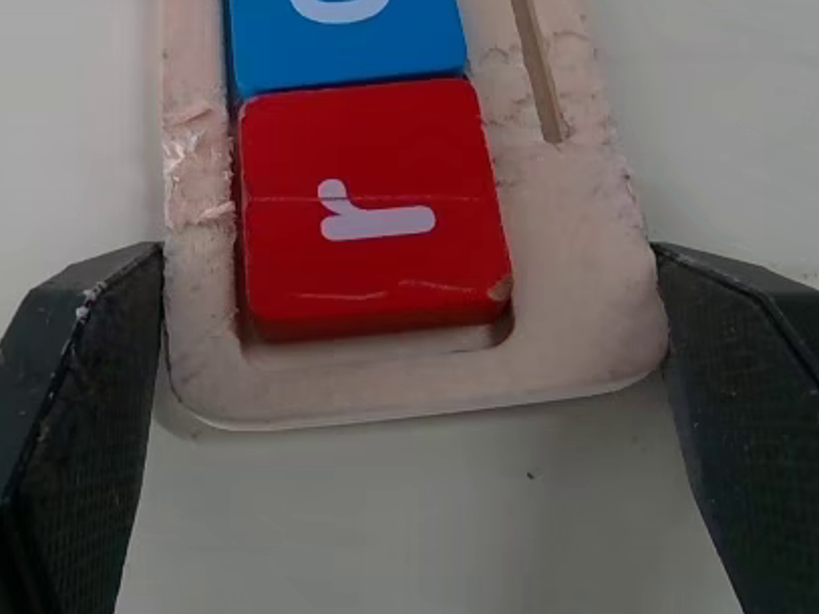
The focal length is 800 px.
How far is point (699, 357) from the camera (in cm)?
8.8
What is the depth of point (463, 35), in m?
0.106
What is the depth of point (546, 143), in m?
0.105
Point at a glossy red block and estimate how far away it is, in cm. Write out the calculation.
Location: (367, 184)
Endpoints: (242, 220), (495, 198)
Size in the image = √((495 − 242)² + (220 − 198)²) = 254 px
Real size ≈ 3.0 cm
Distance = focal length × real size / size in the image = 800 × 3.0 / 254 = 9.4 cm
